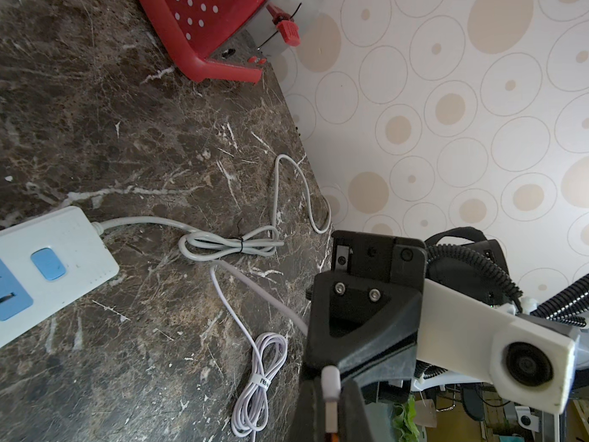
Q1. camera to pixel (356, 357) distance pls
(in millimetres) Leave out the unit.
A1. 115

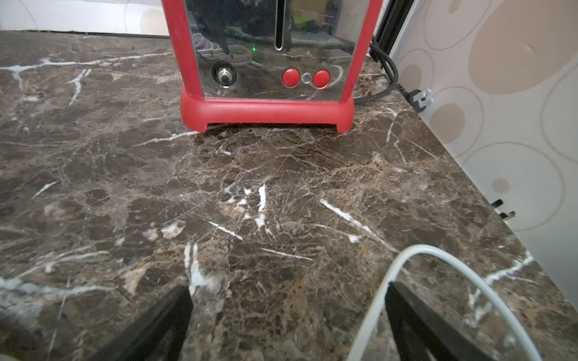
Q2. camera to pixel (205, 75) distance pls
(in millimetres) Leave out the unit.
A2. 167

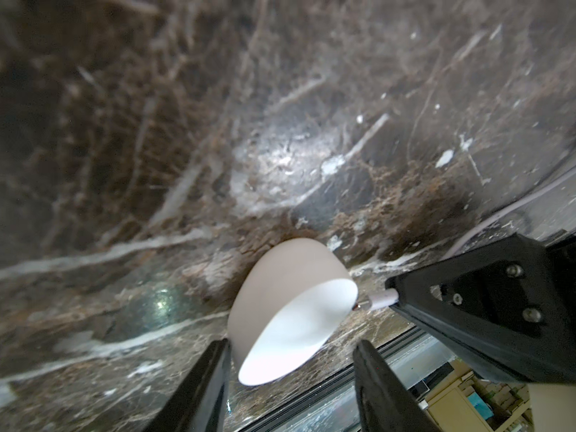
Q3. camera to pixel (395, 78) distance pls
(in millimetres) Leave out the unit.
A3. 74

